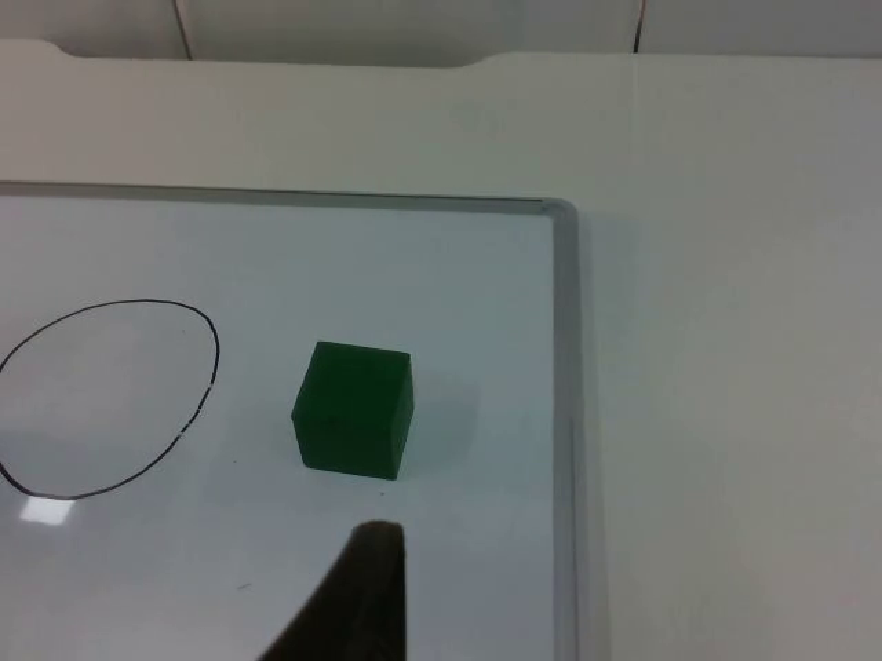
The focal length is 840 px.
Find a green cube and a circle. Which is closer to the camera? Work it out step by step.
Green cube: at (353, 406), depth ≈ 39.9 cm
Circle: at (99, 378), depth ≈ 48.3 cm
Compare the depths: 39.9 < 48.3
Closer: green cube
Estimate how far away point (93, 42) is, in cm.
76.8
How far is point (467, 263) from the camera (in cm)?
53.8
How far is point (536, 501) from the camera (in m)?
0.42
